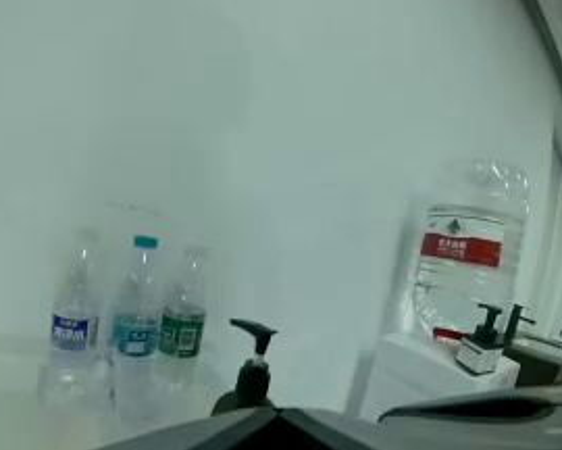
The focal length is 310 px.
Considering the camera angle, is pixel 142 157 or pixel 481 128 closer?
pixel 142 157

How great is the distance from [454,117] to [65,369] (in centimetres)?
119.5

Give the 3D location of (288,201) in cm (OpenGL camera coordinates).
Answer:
(1.4, 4.7, -61.2)

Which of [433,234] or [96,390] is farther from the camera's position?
[433,234]

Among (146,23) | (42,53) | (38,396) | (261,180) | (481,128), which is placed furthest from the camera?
(481,128)

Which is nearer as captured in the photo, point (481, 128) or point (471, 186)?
point (471, 186)

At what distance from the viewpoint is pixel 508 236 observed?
0.63m

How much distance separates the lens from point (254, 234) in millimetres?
577

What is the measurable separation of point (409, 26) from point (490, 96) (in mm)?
598

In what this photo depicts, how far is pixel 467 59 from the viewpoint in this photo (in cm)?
100.0

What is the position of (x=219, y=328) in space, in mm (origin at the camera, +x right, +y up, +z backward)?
(-113, -188, -548)

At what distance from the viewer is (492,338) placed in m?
0.55

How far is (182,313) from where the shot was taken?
0.42 metres

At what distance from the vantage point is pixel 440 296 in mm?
687

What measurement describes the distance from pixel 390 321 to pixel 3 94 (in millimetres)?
979

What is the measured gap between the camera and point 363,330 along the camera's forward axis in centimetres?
78.2

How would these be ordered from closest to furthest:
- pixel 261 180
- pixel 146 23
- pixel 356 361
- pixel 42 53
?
pixel 42 53 < pixel 146 23 < pixel 261 180 < pixel 356 361

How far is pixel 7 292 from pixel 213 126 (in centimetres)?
41.2

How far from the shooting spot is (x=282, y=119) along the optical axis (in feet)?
1.94

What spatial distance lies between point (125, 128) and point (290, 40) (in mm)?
365

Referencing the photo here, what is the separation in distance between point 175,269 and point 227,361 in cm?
21.1

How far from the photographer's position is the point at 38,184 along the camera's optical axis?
37.6cm

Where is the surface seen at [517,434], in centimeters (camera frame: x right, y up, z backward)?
(9.9, -8.4, -9.6)
